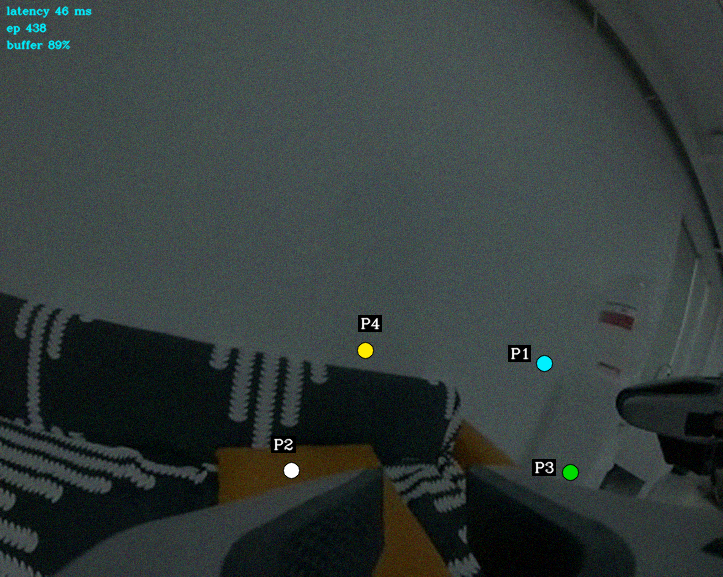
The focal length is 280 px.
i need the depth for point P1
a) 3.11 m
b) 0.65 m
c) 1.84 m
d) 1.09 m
d
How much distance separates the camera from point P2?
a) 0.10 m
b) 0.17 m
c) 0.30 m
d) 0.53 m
d
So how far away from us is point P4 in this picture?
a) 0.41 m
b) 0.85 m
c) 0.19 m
b
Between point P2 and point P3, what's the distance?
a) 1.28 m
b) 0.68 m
a
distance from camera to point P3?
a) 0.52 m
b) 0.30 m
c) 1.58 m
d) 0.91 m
d
